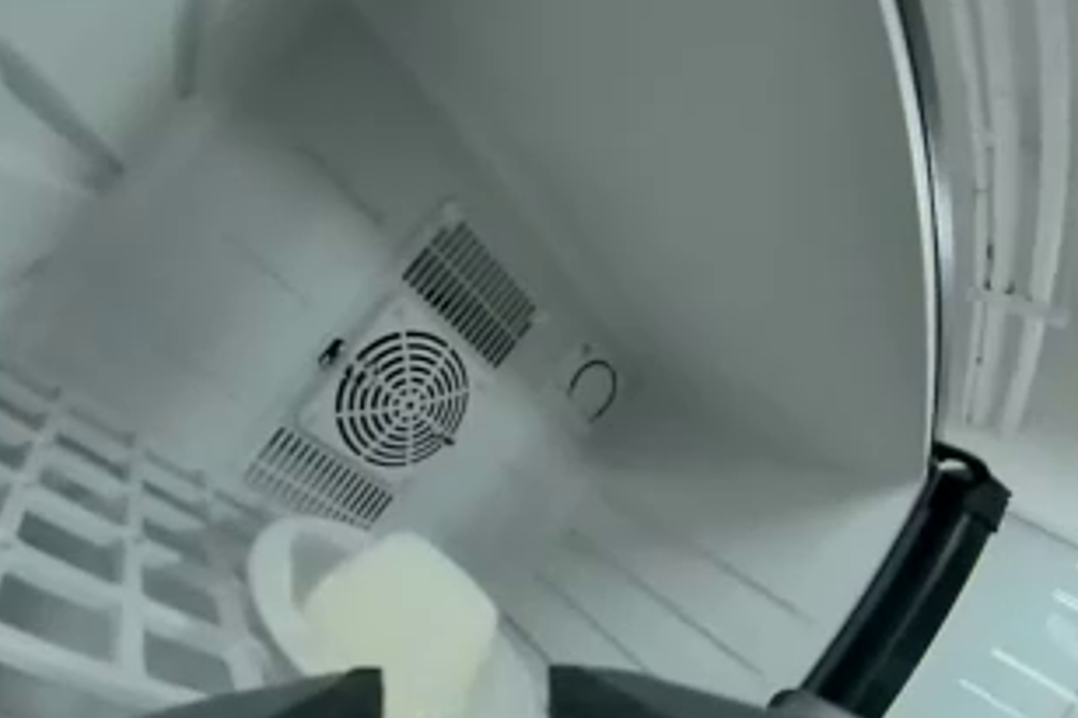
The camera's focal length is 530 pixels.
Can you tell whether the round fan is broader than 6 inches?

No

